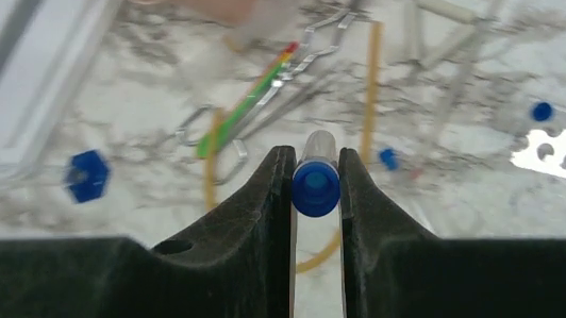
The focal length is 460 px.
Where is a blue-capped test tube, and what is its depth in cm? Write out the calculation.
Location: (314, 186)
Edges: (294, 173), (337, 173)
Size in the image = 337 - 294 = 43 px
True size ≈ 1.1 cm
Distance from the camera = focal length * true size / size in the image = 460 * 1.1 / 43 = 11.8 cm
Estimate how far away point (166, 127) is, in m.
0.47
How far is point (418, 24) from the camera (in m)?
0.42
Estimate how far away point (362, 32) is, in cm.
43.4
